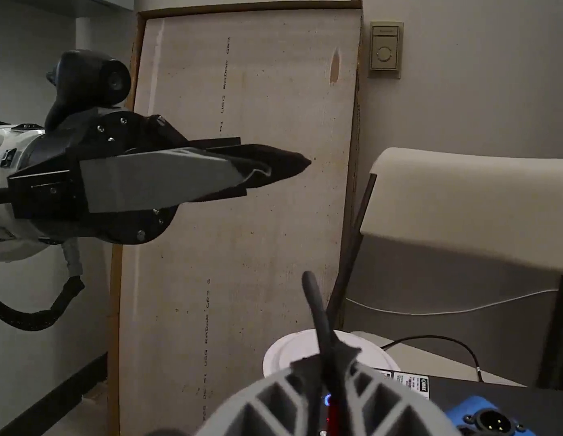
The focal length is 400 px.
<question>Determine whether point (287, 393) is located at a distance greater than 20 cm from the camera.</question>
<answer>No.</answer>
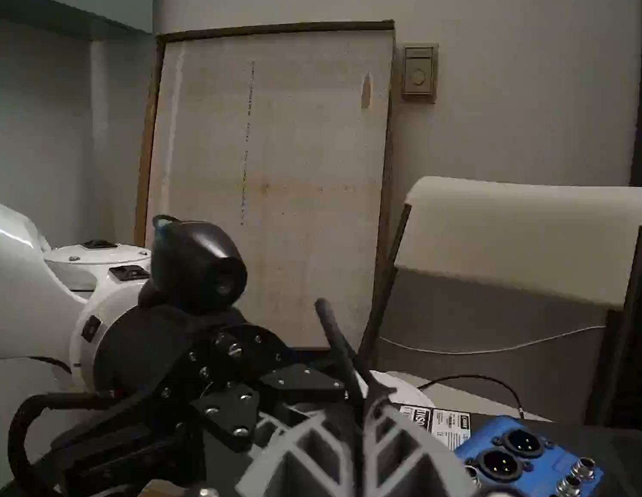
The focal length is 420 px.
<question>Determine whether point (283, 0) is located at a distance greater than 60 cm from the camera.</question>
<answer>Yes.</answer>
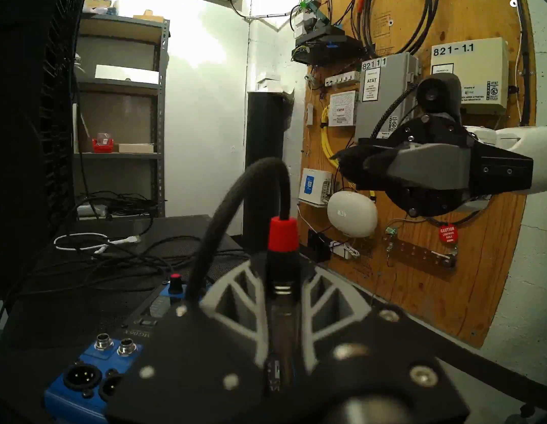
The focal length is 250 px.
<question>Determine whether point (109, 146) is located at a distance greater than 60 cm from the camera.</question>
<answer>Yes.</answer>
